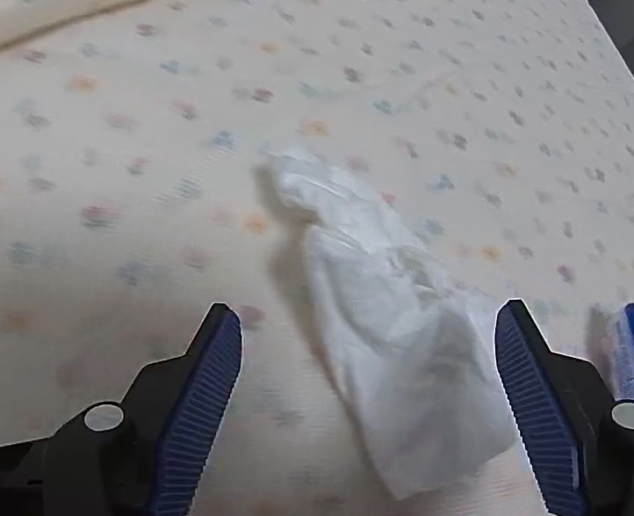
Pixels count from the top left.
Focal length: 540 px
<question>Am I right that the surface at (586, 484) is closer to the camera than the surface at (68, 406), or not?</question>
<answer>Yes.</answer>
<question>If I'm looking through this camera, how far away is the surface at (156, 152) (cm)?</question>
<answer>17.2</answer>
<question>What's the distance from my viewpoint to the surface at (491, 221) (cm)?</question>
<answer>20.7</answer>
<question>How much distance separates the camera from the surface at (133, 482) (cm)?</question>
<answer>7.0</answer>
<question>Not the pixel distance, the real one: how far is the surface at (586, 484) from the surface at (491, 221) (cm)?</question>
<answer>14.9</answer>
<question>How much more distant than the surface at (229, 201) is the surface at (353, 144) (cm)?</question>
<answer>3.0</answer>
